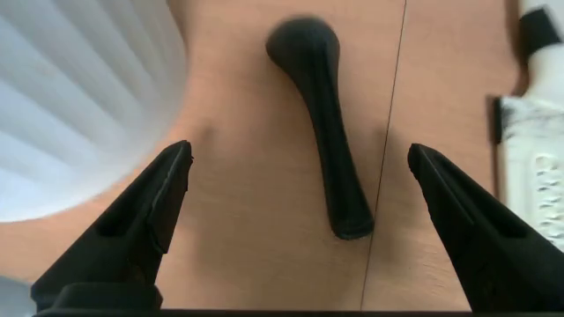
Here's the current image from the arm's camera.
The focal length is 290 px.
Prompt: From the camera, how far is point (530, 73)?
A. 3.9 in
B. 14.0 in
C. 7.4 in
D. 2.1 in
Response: C.

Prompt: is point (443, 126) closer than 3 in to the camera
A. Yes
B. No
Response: B.

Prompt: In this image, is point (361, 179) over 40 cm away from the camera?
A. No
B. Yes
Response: A.

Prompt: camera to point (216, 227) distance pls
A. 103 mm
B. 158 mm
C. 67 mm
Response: B.

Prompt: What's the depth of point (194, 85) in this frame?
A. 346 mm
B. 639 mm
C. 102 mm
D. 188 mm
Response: D.

